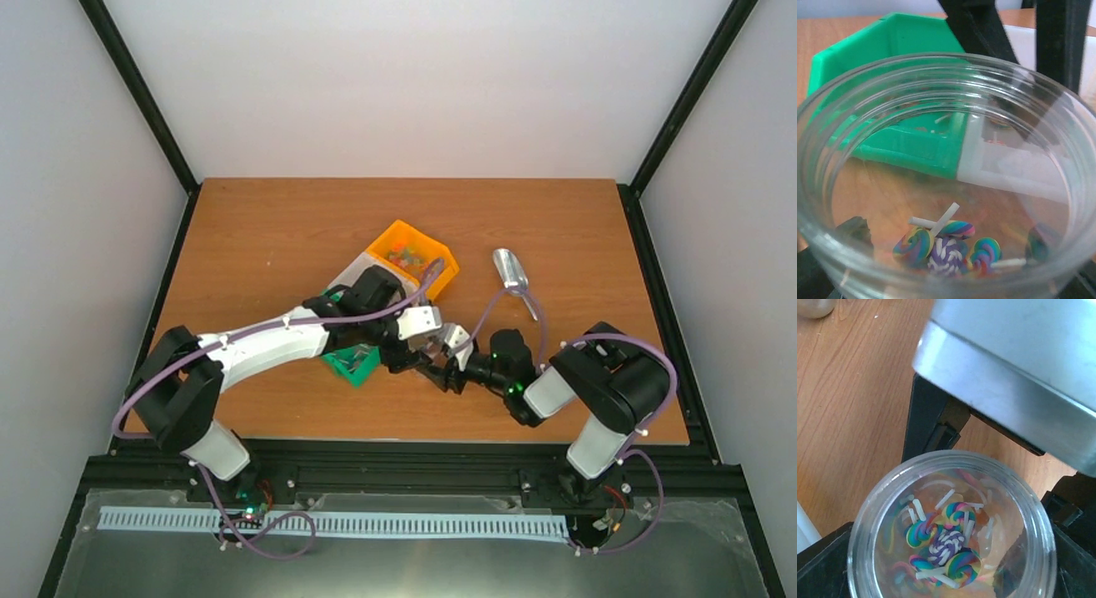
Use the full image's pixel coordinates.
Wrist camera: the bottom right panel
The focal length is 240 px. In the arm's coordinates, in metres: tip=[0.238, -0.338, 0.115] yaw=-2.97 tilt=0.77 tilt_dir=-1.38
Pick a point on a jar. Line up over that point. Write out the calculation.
Jar: at (953, 458)
Where the gripper would land: (954, 537)
Gap right in the image ≈ 0.000 m
Gap up in the image ≈ 0.028 m
Image right, in the arm's axes = (cos(yaw), sin(yaw)) = (cos(-2.97), sin(-2.97)) = (-0.985, -0.171)
Image up, in the arm's axes = (-sin(yaw), cos(yaw)) = (0.171, -0.985)
Move = gap right * image right + gap up * image up = 0.000 * (-0.985, -0.171) + 0.028 * (0.171, -0.985) = (0.005, -0.028) m
Target = tip + move = (0.238, -0.338) + (0.005, -0.028) = (0.243, -0.366) m
Length of the move = sqrt(0.005^2 + (-0.028)^2) = 0.028 m
Lined up to begin with (within 0.02 m)? 0.028 >= 0.02, so no
